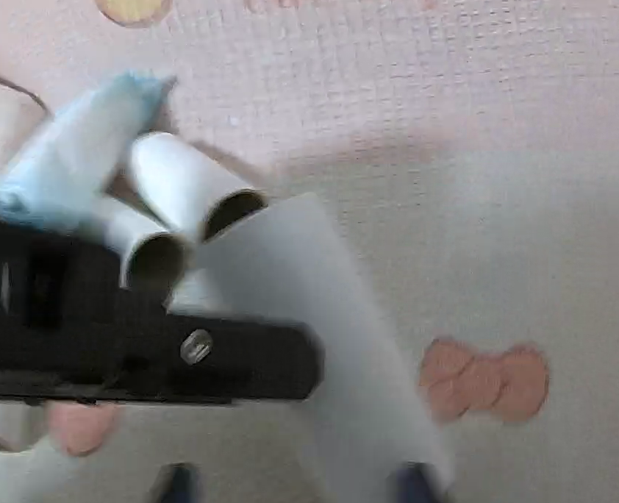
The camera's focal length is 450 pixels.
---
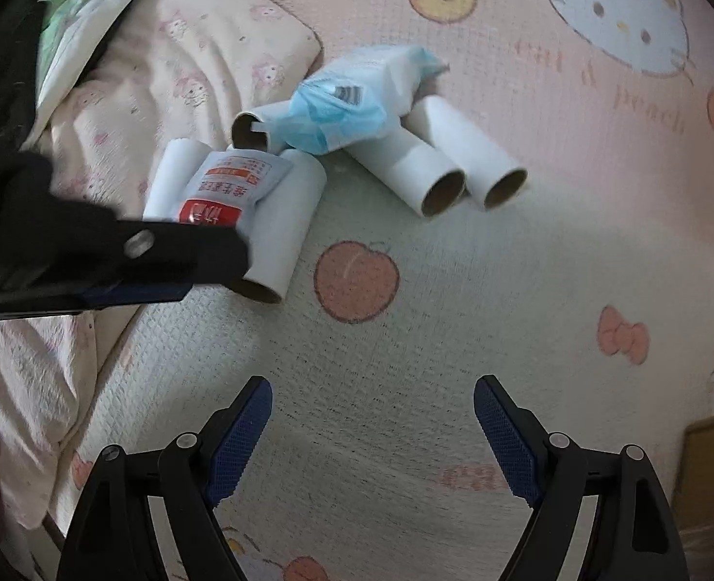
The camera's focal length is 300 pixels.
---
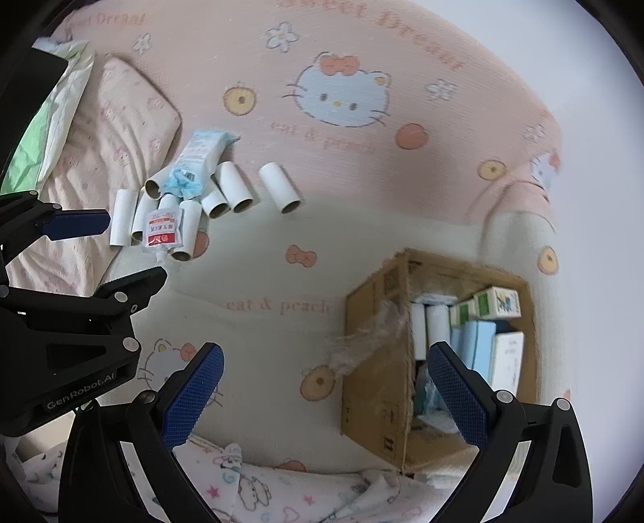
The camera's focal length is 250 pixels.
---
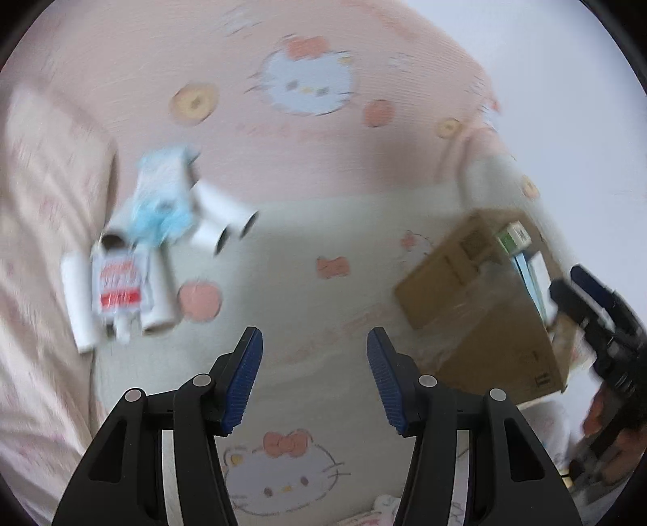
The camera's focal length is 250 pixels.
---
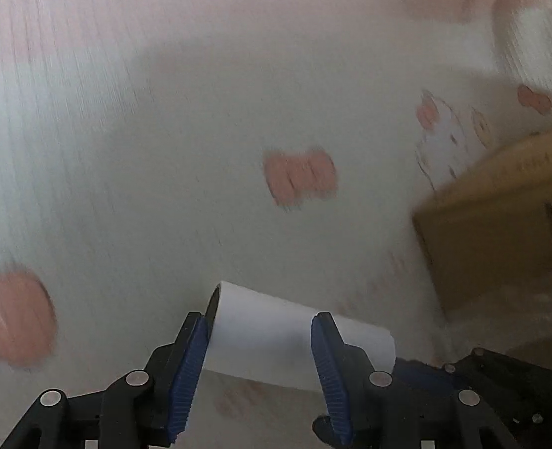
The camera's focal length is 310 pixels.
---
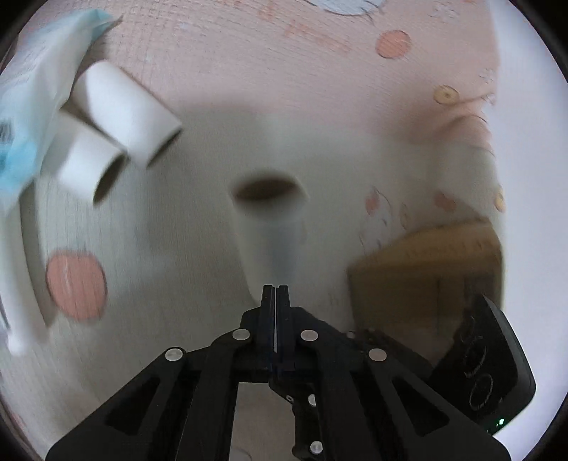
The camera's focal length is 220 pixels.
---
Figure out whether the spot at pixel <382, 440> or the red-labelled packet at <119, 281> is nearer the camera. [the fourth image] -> red-labelled packet at <119, 281>
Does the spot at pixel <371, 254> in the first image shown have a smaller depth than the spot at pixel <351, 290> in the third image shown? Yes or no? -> yes
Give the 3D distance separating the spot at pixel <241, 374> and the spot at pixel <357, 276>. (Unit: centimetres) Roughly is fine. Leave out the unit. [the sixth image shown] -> 22
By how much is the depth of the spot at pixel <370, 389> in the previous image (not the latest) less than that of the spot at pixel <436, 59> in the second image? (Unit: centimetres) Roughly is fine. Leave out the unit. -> 14
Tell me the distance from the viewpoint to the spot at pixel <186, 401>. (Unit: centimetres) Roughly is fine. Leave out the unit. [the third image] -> 7
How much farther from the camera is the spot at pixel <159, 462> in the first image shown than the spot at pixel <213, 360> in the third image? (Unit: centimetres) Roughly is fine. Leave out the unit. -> 7
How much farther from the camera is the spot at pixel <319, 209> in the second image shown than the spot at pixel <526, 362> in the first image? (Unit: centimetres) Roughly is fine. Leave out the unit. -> 6
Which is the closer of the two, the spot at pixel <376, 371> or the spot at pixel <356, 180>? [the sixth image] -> spot at pixel <376, 371>
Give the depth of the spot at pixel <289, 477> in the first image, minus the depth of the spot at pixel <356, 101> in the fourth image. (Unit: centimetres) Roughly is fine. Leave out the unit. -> -25
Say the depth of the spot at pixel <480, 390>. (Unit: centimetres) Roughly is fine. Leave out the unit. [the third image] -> 7
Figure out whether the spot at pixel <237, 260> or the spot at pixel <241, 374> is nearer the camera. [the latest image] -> spot at pixel <241, 374>
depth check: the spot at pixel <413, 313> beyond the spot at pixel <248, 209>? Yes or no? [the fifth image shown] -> yes
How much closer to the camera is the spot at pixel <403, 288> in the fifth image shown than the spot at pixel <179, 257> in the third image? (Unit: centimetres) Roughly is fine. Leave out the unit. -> 12
